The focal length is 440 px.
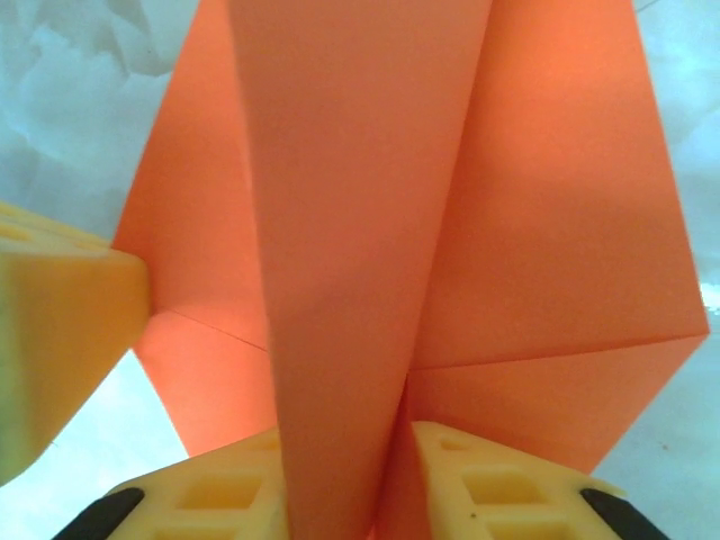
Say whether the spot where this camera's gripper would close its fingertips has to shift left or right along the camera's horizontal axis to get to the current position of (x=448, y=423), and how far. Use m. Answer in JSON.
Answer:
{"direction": "right", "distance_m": 0.017}

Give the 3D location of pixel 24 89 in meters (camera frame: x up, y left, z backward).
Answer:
(0.048, 0.088, -0.114)

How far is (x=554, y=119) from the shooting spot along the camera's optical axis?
8.0 cm

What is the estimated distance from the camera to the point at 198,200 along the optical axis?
0.095m

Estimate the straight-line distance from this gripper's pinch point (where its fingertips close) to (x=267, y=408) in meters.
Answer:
0.024

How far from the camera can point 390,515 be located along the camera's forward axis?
0.088m

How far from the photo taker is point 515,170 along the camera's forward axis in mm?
82

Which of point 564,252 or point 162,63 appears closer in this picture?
point 564,252

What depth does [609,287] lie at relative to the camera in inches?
3.19

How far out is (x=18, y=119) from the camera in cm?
11.6

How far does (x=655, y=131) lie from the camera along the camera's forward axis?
3.05 inches

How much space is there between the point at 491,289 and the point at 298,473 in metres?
0.048

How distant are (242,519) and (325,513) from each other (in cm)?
2.3

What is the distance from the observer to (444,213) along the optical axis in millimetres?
84

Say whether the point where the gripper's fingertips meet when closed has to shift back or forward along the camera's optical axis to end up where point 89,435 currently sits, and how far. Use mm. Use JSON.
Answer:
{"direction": "forward", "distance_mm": 27}

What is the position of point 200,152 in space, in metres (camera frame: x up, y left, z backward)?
(0.026, 0.034, -0.094)

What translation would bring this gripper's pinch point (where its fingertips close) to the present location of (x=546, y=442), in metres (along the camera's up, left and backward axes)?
(0.003, -0.035, 0.008)

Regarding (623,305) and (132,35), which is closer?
(623,305)

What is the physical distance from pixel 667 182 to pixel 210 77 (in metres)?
0.091

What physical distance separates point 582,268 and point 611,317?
0.011 m

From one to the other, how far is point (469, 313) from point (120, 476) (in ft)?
0.342

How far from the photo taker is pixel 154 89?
0.347ft

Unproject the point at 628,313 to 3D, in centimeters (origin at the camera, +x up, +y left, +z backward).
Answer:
(-0.7, -4.9, -8.1)

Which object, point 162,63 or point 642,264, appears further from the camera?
point 162,63

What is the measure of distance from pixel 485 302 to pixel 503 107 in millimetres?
36
